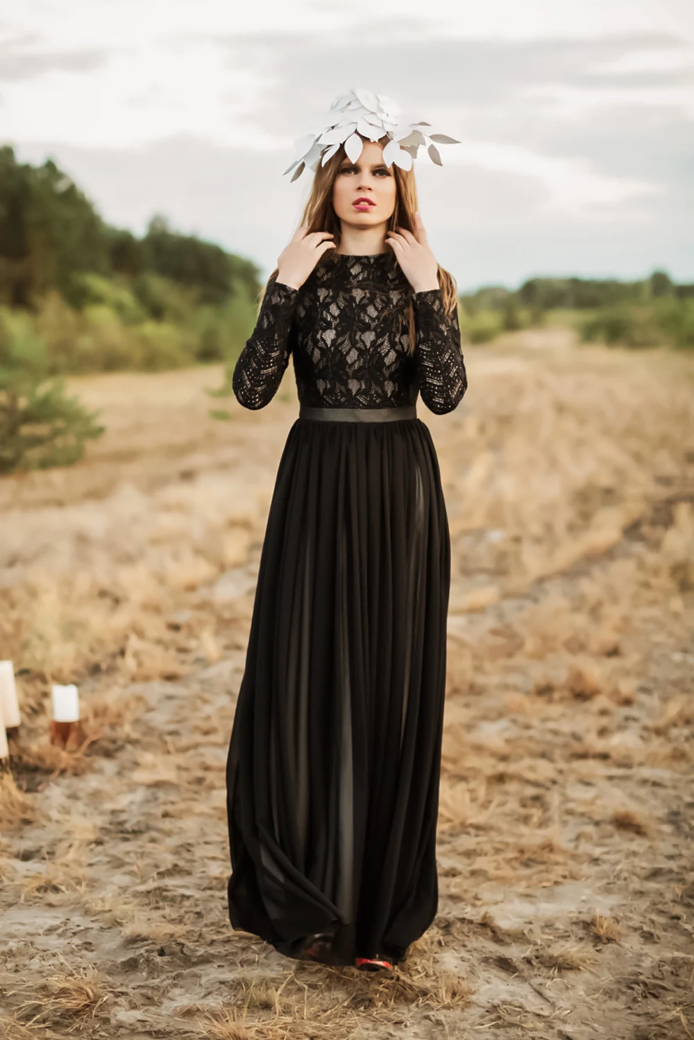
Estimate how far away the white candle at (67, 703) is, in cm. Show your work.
Edge pixels: (65, 685), (65, 722)
Real size ≈ 14.9 cm
Size in pixels = 722 - 685 = 37 px
Focal length ≈ 1090 px
Distance = focal length * real size / size in pixels = 1090 * 14.9 / 37 = 438.9 cm
